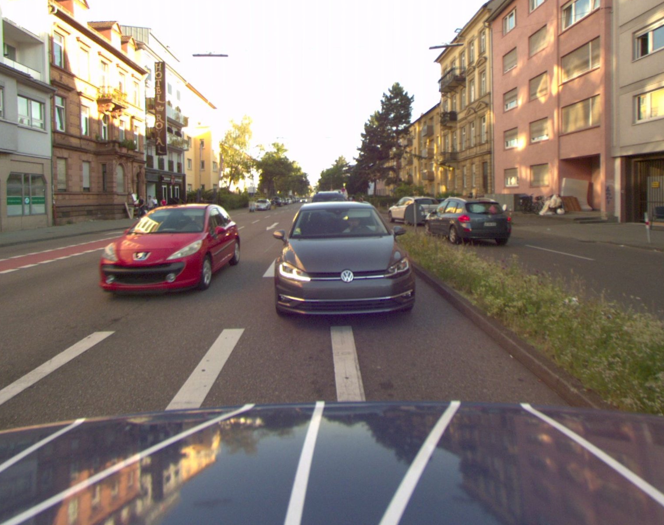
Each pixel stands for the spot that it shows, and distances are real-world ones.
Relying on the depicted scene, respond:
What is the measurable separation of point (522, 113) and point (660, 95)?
1088cm

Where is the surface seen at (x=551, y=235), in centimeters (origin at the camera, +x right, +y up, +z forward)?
(890, 120, 1658)

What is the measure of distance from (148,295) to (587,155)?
73.1 ft

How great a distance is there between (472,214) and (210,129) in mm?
45105

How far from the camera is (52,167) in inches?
882

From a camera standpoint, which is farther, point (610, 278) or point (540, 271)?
point (540, 271)

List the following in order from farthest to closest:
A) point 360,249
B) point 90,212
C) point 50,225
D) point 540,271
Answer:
point 90,212, point 50,225, point 540,271, point 360,249

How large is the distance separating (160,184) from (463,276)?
125 ft

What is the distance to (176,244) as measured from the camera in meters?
6.76

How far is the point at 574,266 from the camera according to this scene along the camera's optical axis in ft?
31.6

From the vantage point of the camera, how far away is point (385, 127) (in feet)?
159

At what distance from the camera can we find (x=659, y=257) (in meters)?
11.3

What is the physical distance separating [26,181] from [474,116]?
33.5 m

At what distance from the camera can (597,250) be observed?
12.6 metres

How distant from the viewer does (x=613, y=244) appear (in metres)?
13.3

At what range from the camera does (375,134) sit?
154 feet

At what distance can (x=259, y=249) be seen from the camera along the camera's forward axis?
13224mm

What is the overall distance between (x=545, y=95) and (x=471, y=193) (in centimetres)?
1262

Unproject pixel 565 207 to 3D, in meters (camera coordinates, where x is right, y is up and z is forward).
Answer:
(13.05, 3.18, 22.63)

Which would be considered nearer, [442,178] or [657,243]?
[657,243]

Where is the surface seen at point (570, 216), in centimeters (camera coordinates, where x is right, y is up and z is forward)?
(1262, 255, 2152)

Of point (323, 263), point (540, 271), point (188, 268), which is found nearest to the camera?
point (323, 263)

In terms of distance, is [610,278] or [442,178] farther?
[442,178]
